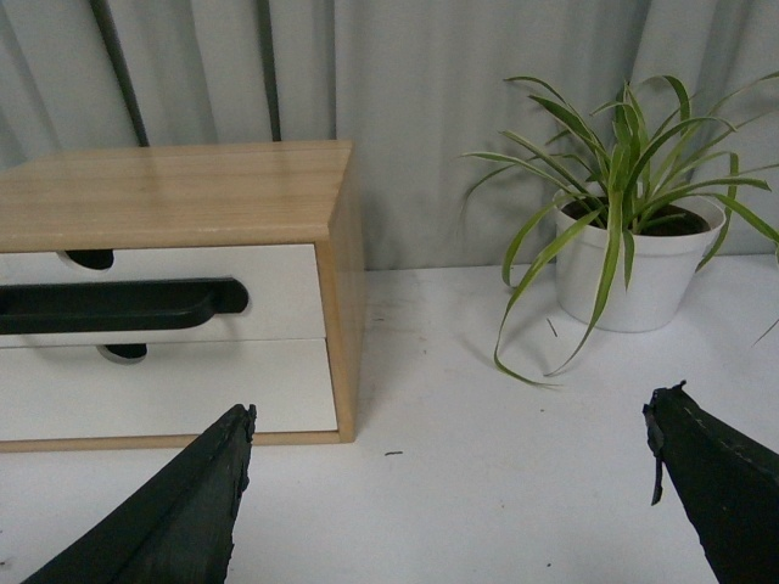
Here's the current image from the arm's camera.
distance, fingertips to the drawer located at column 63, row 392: 16 in
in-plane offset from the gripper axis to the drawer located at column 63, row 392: left: 11 in, down: 8 in
